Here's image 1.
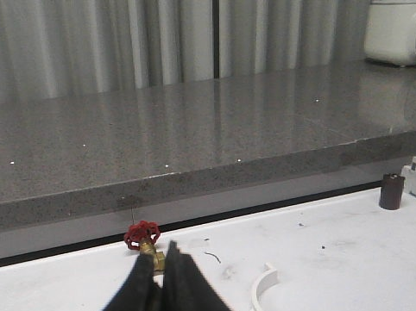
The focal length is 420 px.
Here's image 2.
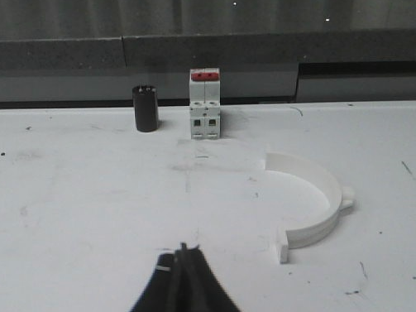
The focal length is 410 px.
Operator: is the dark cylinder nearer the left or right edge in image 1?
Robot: Right
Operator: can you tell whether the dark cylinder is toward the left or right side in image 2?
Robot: Left
